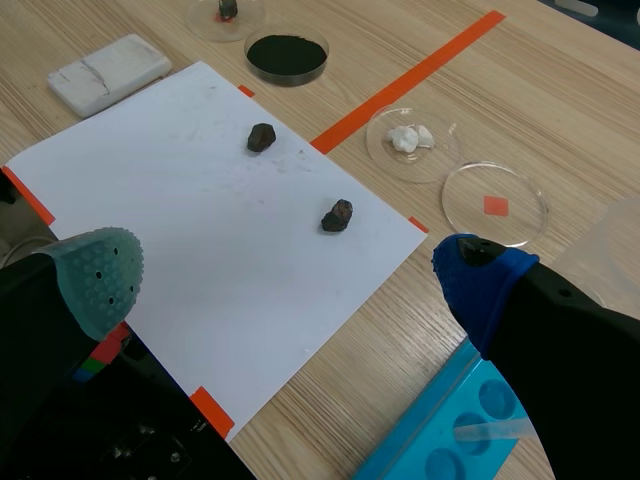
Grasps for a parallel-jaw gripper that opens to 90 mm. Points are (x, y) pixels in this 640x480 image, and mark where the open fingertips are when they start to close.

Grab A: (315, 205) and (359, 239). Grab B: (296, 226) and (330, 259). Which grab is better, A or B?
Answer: A

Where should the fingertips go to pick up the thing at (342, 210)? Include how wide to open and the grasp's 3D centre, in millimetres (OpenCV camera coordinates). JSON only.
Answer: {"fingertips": [[321, 206], [355, 236]], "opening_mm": 39, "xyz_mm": [10, -14, 323]}

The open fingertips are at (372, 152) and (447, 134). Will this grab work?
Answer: Yes

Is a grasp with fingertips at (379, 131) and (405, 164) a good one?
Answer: No

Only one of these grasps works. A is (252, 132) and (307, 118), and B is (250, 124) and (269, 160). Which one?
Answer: B

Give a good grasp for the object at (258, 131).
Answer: [[237, 145], [287, 140]]

